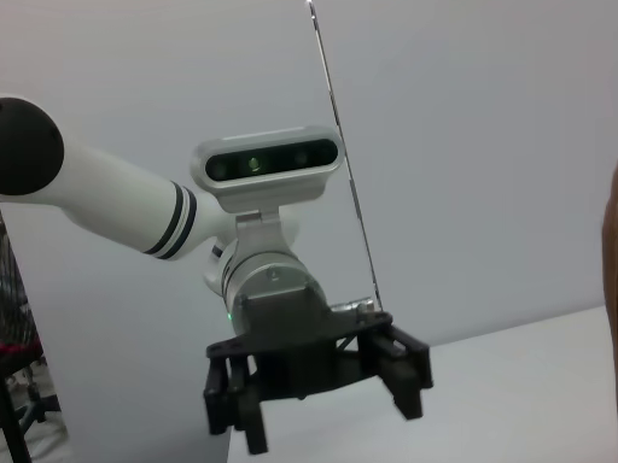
What distance is the point at column 433, row 409 from the camera at?
A. 349 mm B. 186 mm C. 1235 mm D. 657 mm
D. 657 mm
What distance is the point at column 485, row 239 from the camera at?
A. 844 mm B. 1573 mm
A. 844 mm
What distance is the point at column 34, row 408 from the camera at?
A. 1063 mm B. 5304 mm C. 1816 mm D. 3104 mm
D. 3104 mm
What distance is the point at column 438, row 300 from the camera at?
A. 850 mm B. 573 mm C. 386 mm D. 1261 mm
A. 850 mm
What distance is the point at column 318, row 9 from the camera at?
A. 496 mm B. 801 mm
B. 801 mm
What distance is the point at column 385, row 60 from the camera at?
A. 812 mm B. 1253 mm
A. 812 mm
the depth at the point at column 400, row 268?
A. 195 mm B. 94 mm C. 405 mm D. 842 mm
D. 842 mm
